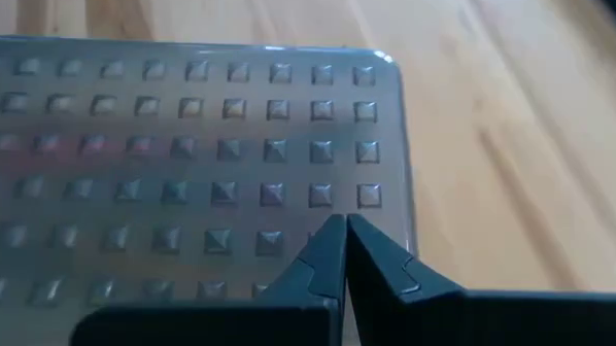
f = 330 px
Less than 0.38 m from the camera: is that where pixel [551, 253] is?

Yes

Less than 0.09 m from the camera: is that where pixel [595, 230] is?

No

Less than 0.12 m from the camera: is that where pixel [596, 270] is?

No

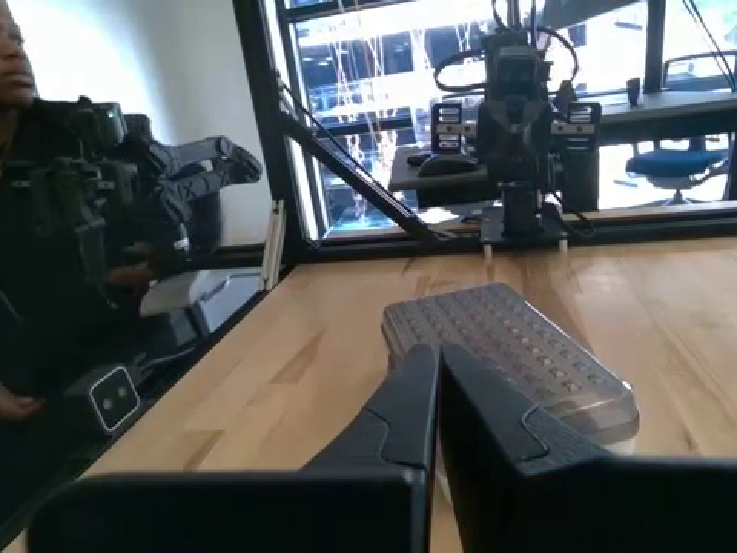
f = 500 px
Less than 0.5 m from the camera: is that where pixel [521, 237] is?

No

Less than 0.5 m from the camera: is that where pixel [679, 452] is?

Yes

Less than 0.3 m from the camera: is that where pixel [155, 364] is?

No

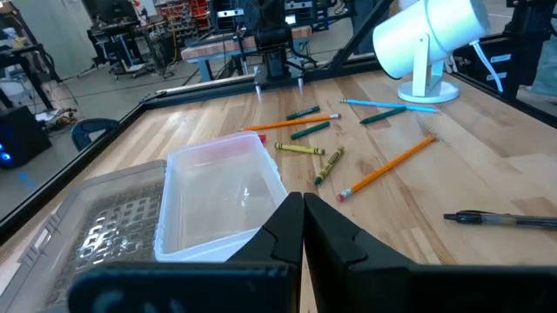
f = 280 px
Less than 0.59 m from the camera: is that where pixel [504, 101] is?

Yes

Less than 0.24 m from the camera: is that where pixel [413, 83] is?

No

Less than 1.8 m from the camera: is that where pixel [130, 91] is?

No

